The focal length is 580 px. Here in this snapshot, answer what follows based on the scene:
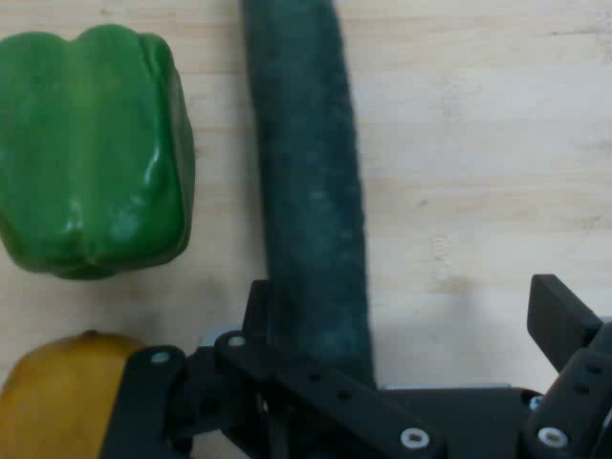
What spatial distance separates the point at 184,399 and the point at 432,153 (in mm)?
156

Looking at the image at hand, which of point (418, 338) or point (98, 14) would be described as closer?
point (418, 338)

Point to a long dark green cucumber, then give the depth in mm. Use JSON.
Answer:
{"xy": [312, 191], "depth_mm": 207}

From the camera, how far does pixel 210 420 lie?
12.8cm

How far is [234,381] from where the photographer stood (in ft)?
0.43

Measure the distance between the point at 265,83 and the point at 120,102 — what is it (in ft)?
0.19

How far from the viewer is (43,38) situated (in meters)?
0.18

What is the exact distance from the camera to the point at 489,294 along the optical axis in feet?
0.76

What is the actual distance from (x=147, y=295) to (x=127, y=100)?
85 millimetres

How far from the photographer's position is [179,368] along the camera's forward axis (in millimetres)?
124

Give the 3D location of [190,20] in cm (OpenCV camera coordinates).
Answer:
(-5.1, -9.1, 25.5)

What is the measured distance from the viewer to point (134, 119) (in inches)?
6.96

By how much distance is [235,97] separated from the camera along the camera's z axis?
24.7cm

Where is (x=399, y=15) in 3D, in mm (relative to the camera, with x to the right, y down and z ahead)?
(40, -93, 254)

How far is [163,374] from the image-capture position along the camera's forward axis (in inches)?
4.78

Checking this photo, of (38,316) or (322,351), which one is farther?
(38,316)

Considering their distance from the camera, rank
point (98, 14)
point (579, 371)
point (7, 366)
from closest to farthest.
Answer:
point (579, 371), point (7, 366), point (98, 14)

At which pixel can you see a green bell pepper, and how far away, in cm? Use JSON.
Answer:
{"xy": [91, 153], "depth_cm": 17.5}

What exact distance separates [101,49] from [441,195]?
13.8 cm
